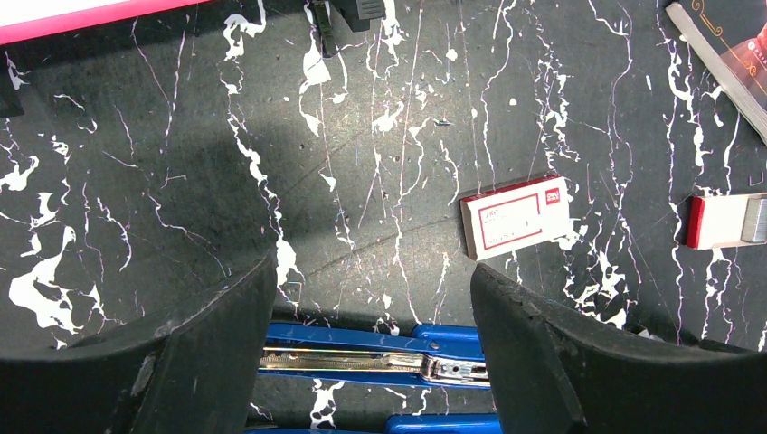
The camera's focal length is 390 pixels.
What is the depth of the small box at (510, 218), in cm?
25.6
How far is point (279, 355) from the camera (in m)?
0.210
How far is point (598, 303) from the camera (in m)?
0.285
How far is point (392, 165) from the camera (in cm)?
23.2
